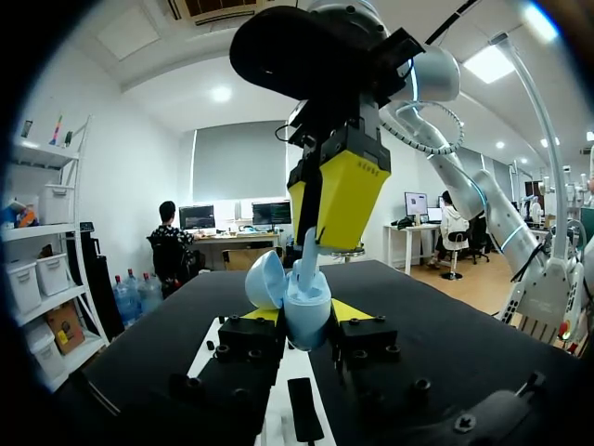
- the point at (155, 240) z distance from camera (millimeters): 1631
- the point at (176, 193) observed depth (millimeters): 2676
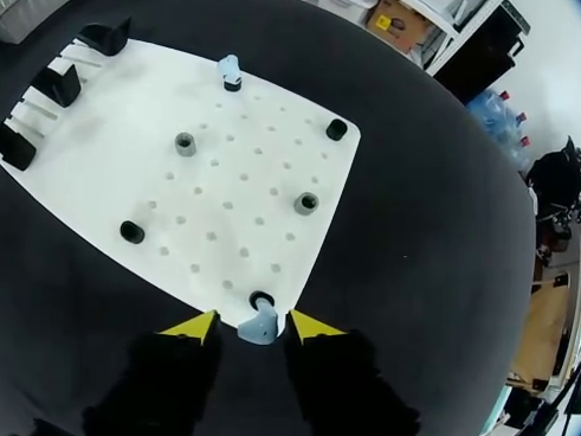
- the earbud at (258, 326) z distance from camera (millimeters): 101
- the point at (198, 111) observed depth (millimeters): 148
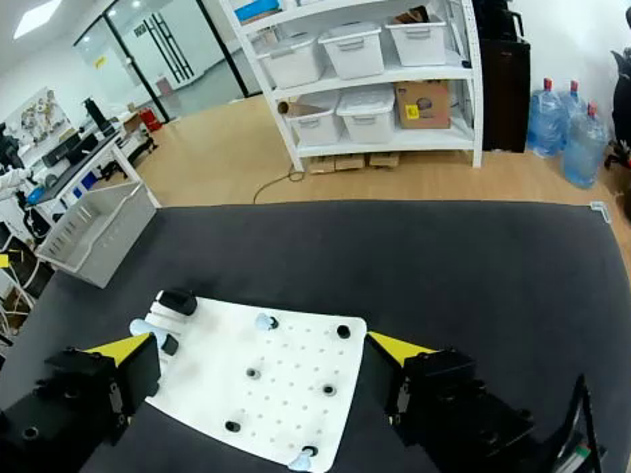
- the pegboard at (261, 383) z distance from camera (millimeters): 254
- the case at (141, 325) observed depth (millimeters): 288
